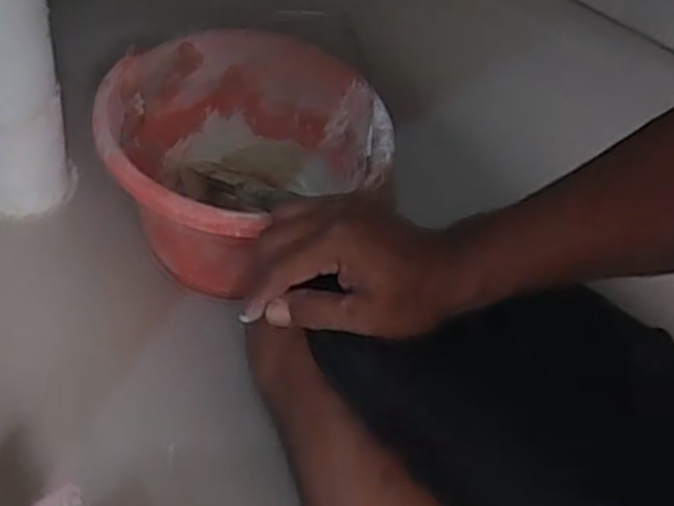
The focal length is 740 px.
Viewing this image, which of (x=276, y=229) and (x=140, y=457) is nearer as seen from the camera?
(x=276, y=229)

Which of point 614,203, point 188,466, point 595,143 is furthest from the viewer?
point 595,143

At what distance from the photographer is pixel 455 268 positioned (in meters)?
0.485

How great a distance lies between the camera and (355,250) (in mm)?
477

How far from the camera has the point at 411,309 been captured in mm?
488

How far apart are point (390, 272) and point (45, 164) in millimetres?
367

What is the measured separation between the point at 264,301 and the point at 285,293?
1.6 centimetres

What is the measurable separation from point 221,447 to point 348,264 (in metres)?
0.205

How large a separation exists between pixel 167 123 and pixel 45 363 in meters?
0.250

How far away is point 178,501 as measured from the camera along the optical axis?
563 millimetres

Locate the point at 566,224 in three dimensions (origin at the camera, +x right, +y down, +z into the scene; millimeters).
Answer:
(140, -20, 486)

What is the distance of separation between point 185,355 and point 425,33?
0.719m

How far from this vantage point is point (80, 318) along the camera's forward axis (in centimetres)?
64.0

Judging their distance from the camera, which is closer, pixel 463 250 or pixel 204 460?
pixel 463 250

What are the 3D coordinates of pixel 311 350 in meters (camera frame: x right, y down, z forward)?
(-0.019, 0.062, 0.499)

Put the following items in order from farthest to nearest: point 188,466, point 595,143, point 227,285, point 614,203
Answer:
1. point 595,143
2. point 227,285
3. point 188,466
4. point 614,203

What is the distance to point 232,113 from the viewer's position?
2.383 feet

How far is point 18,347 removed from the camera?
23.58 inches

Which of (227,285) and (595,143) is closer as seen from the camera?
(227,285)

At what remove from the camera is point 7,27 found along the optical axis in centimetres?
53.3

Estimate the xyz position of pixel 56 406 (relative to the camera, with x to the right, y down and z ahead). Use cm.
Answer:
(-22.3, 12.1, 58.8)

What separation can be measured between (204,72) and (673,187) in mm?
413

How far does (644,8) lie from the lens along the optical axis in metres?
1.091
